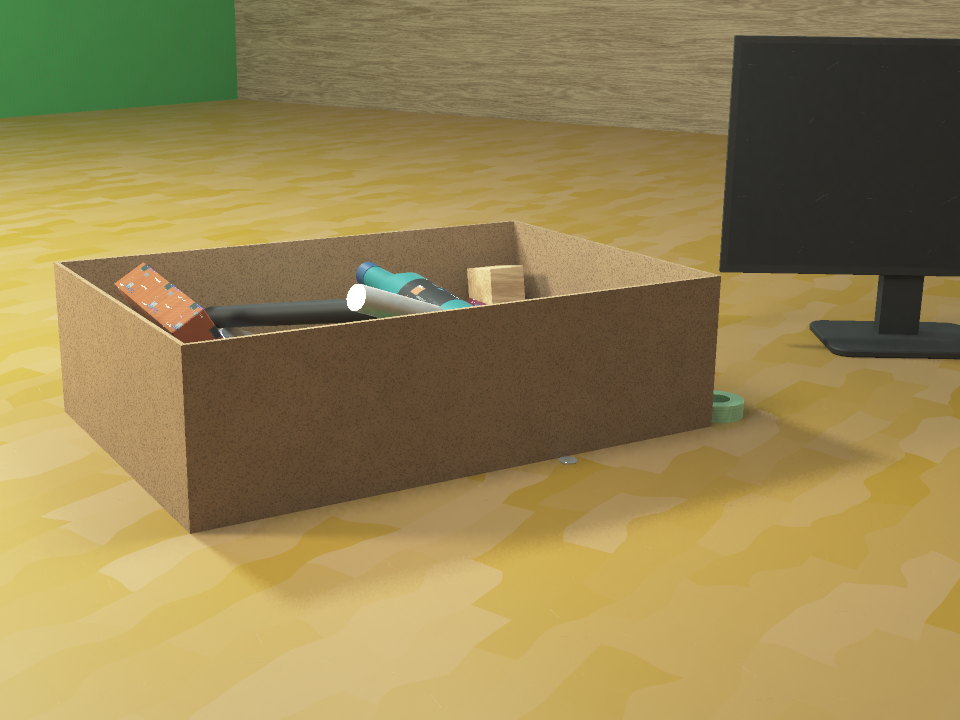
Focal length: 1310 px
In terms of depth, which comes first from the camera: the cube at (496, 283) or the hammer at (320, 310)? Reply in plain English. Comparing the cube at (496, 283) and the hammer at (320, 310), the smaller distance from the camera belongs to the hammer.
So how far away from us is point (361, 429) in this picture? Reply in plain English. Point (361, 429) is at a depth of 1.21 m.
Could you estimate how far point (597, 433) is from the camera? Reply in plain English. Along the camera's viewing axis, point (597, 433) is 1.37 m out.
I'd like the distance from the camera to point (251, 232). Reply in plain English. The photo places point (251, 232) at a depth of 2.58 m.
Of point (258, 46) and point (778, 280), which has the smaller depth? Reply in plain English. Of point (778, 280) and point (258, 46), the one nearer the lens is point (778, 280).
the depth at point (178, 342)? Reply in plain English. By my estimate, point (178, 342) is 1.11 m from the camera.
